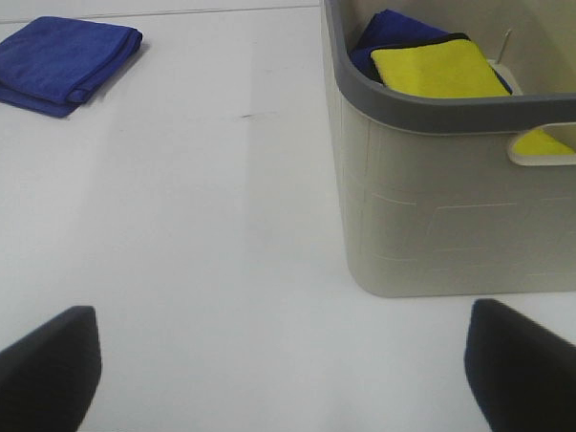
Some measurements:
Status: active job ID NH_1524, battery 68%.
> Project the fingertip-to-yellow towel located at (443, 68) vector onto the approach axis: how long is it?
37.8 cm
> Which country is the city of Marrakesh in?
Marrakesh is in Morocco.
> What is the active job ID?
NH_1524
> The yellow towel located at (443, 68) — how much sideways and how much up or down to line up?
right 16.5 cm; up 3.7 cm
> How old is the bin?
The photo can't show how old the bin is.
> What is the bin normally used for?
Storing or carrying things
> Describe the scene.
A beige bin with a grey rim stands on a white surface, with blue and yellow cloths inside it. A folded blue cloth lies at the upper left. Two dark gripper fingers show at the bottom corners.
